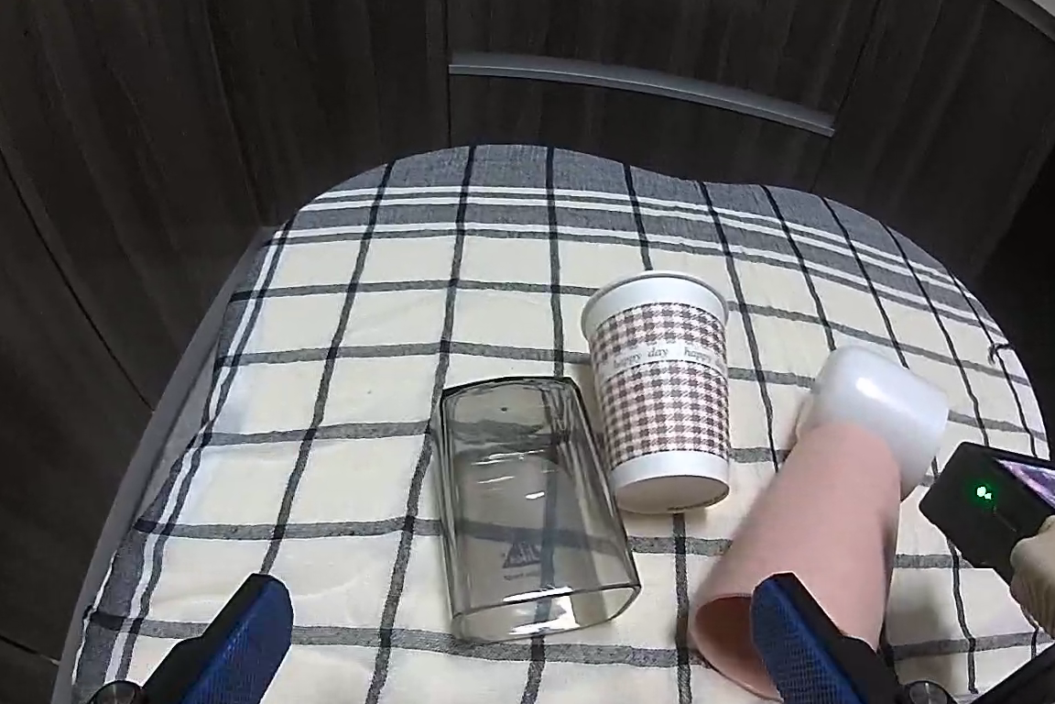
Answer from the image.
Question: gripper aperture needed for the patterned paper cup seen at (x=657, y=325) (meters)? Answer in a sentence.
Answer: A gripper closing on the patterned paper cup seen at (x=657, y=325) needs an opening of about 0.06 meters.

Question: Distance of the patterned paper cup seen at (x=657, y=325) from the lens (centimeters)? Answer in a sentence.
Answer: Measured from the camera, the patterned paper cup seen at (x=657, y=325) is 24 centimeters away.

